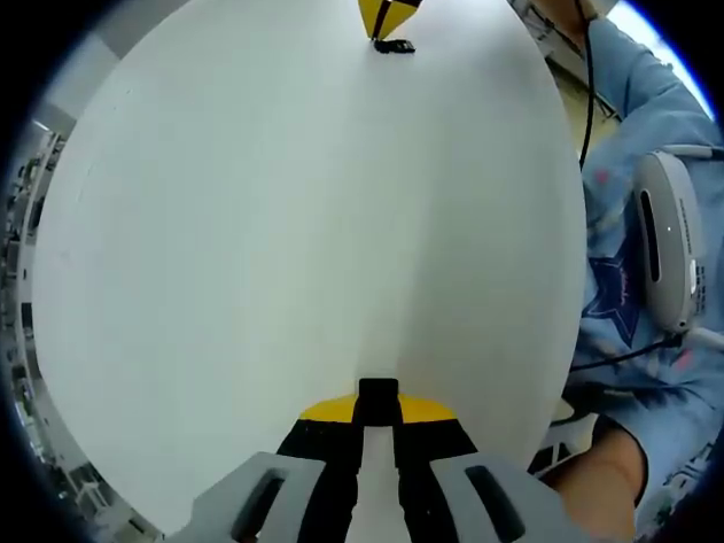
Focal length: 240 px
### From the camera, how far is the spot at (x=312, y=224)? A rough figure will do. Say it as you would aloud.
five inches

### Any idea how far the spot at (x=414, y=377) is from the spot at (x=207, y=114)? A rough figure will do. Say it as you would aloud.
ten inches

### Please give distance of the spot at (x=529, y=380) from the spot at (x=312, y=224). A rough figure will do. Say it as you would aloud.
seven inches

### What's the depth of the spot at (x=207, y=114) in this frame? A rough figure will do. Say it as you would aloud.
six inches

